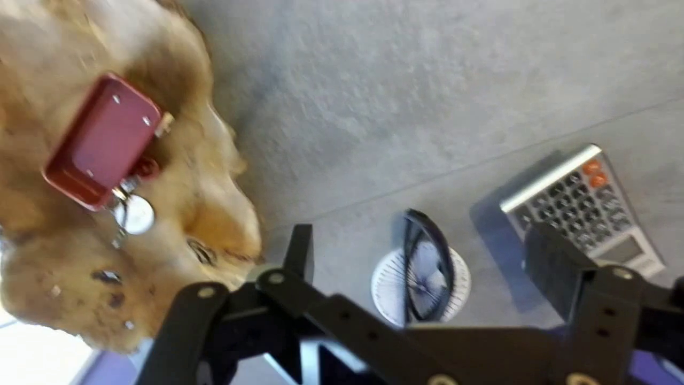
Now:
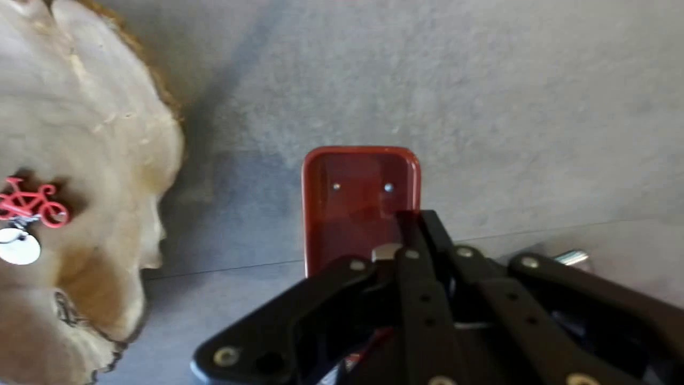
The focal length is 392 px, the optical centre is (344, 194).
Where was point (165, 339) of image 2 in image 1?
hidden
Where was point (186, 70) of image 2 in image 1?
[231, 49]
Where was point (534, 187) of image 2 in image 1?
[538, 99]
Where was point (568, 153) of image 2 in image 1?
[561, 63]
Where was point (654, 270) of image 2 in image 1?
[661, 158]
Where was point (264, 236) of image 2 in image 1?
[314, 188]
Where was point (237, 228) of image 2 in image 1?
[290, 184]
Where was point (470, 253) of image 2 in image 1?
on the gripper
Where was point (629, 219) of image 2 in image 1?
[627, 113]
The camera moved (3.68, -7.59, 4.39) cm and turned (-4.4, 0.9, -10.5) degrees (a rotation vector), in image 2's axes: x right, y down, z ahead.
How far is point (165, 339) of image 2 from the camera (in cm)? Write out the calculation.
Same point in image 1: hidden, so can't triangulate
Depth by eye ≈ 37.4 cm
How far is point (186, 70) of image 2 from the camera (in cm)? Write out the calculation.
Same point in image 1: (231, 49)
Lens distortion: small
With the camera's turn undone = (231, 49) rotated by (4.4, -0.9, 10.5) degrees = (253, -7)
Parallax in y = -7 − 70 = -77 px
Pixels from centre = -7 − 194 = -201 px
Depth = (focal length × move down − pixels from centre × move ahead) / parallax = (392 × (-7.59) − (-201) × 4.39) / (-77) = (-2975.28 − (-882.39)) / (-77) = -2092.89 / (-77) = 27.2 cm
